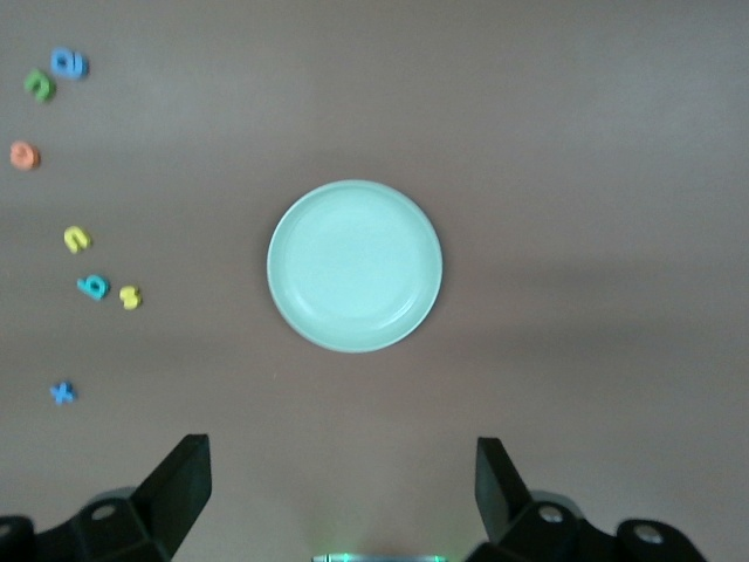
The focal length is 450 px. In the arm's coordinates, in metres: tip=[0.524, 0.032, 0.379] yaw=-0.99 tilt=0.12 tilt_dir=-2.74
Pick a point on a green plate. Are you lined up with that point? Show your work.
Green plate: at (354, 267)
Going straight down, the gripper lands at: (371, 258)
Offset right in the picture ≈ -0.022 m
Offset up in the picture ≈ -0.011 m
Picture right, in the arm's axes = (cos(yaw), sin(yaw)) = (cos(-0.99), sin(-0.99)) = (0.549, -0.836)
Picture up, in the arm's axes = (-sin(yaw), cos(yaw)) = (0.836, 0.549)
Move = offset right · picture right + offset up · picture up = -0.022 · (0.549, -0.836) + (-0.011) · (0.836, 0.549) = (-0.021, 0.012) m
Target = tip + move = (0.524, 0.032) + (-0.021, 0.012) = (0.503, 0.044) m
Distance to move = √((-0.021)² + 0.012²) = 0.024 m
Lined up (within 0.02 m)? 0.024 ≥ 0.02, so no
